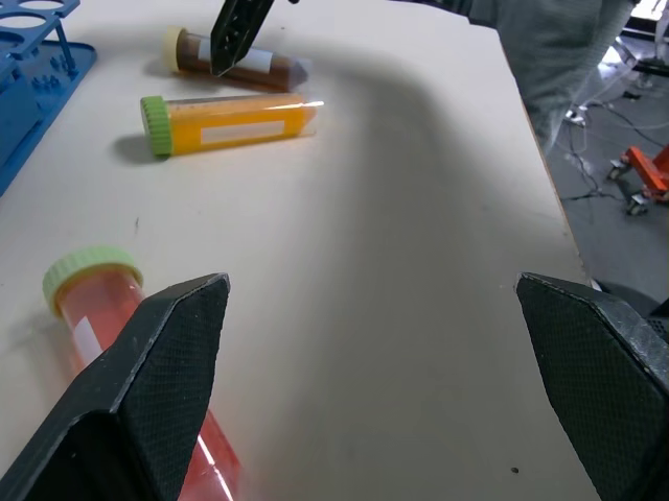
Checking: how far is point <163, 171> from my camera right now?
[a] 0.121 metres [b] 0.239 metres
b
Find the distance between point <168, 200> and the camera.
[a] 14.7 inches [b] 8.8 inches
b
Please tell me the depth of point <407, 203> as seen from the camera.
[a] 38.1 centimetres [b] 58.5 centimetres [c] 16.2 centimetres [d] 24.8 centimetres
d
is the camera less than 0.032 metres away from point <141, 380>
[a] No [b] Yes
a
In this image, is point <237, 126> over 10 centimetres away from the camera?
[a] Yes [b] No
a
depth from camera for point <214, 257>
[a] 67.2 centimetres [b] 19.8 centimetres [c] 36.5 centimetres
b
